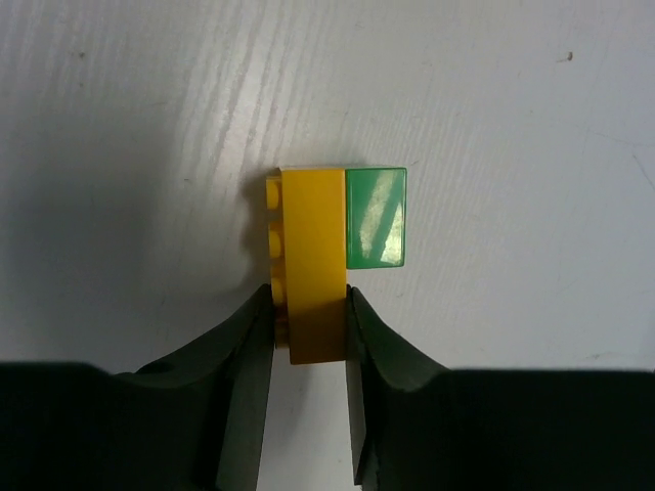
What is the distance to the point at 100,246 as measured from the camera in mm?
130

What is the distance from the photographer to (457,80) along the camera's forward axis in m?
0.17

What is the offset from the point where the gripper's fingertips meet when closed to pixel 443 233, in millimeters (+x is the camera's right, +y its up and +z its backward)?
(58, 25, -30)

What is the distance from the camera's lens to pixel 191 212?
0.14 m

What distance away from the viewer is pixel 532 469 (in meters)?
0.03

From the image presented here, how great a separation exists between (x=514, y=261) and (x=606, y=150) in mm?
78

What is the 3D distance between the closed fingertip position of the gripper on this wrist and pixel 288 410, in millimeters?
56

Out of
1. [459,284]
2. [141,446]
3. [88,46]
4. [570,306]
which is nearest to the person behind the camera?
[141,446]

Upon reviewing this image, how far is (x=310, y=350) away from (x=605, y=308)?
0.649 ft

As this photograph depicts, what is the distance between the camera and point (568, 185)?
20.1cm

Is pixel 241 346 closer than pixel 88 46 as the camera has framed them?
Yes

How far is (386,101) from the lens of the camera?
0.16m

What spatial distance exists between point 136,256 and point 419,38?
0.435 ft

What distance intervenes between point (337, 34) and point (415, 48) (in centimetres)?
3.3

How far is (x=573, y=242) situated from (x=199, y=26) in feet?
0.67

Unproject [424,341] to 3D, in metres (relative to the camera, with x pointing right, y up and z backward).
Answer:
(0.045, -0.042, -0.189)

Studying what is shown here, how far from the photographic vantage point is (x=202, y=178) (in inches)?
5.40

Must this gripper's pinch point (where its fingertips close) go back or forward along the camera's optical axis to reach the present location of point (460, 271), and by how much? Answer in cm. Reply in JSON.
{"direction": "forward", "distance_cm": 3.8}

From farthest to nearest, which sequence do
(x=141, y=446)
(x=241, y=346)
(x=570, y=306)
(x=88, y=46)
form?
(x=570, y=306) > (x=88, y=46) > (x=241, y=346) > (x=141, y=446)

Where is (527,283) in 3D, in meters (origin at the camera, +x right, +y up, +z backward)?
(0.103, -0.017, -0.206)

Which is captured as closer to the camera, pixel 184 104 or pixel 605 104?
pixel 184 104

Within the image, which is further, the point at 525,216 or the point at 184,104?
the point at 525,216

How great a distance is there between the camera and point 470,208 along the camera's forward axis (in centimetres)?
18.2

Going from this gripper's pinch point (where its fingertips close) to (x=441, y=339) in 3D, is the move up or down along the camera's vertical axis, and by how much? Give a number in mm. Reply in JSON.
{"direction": "down", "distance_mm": 26}

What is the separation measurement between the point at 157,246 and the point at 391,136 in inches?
3.83

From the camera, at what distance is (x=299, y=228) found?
0.12 m

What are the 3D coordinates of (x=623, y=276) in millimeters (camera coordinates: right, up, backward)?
(174, -15, -233)
